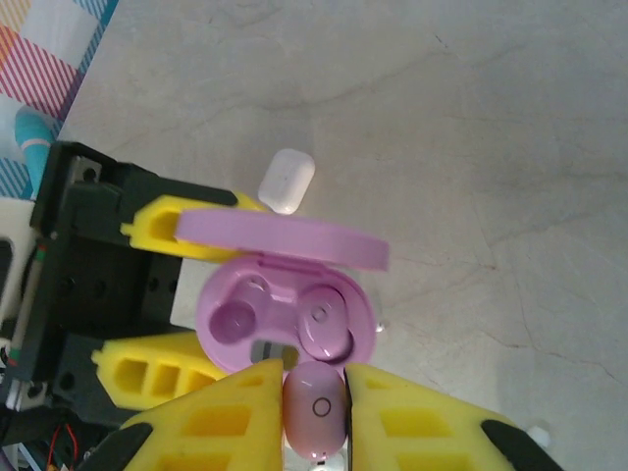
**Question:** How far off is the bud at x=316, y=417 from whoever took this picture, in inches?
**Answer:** 3.3

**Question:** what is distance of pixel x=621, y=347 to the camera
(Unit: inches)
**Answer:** 9.1

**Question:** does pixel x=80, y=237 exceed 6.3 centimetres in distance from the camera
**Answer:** Yes

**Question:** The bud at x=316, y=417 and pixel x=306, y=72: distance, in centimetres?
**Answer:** 36.7

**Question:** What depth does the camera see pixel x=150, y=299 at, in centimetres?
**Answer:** 17.2

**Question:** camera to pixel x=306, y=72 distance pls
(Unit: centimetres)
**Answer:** 38.7

